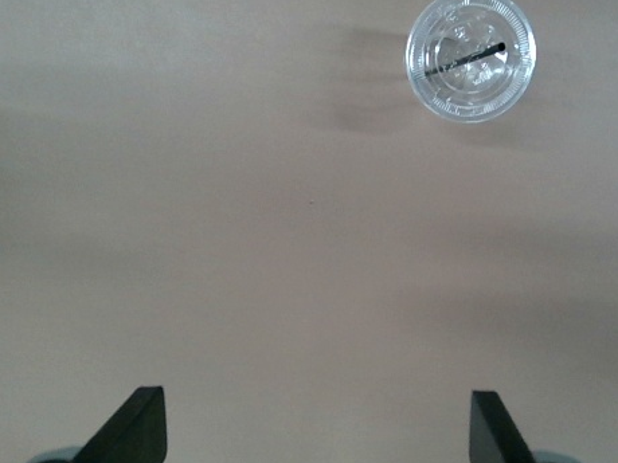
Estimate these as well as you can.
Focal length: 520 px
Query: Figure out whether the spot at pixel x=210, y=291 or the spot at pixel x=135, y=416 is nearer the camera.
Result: the spot at pixel x=135, y=416
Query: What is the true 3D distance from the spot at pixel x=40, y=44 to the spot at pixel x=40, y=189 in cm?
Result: 15 cm
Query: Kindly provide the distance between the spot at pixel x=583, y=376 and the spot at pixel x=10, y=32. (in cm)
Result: 73 cm
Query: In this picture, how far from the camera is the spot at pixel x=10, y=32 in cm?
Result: 56 cm
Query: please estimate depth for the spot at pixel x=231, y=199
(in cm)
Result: 57 cm
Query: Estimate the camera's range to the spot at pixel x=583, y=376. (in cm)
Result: 58 cm
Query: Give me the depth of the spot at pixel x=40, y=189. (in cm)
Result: 60 cm
